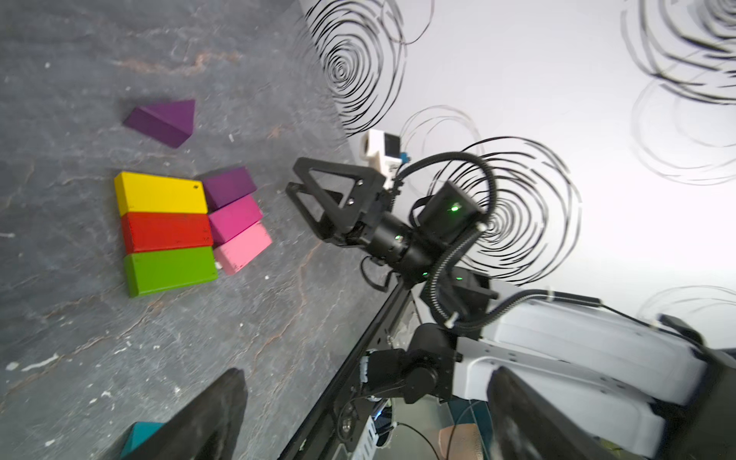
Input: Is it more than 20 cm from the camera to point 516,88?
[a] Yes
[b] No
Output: [a]
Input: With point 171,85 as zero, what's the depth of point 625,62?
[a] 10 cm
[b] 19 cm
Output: [b]
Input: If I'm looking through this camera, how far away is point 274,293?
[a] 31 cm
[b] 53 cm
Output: [a]
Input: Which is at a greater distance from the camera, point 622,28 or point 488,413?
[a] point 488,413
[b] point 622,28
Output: [a]
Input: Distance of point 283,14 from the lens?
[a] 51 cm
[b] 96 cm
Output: [a]
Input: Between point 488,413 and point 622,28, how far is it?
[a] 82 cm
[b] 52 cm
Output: [a]
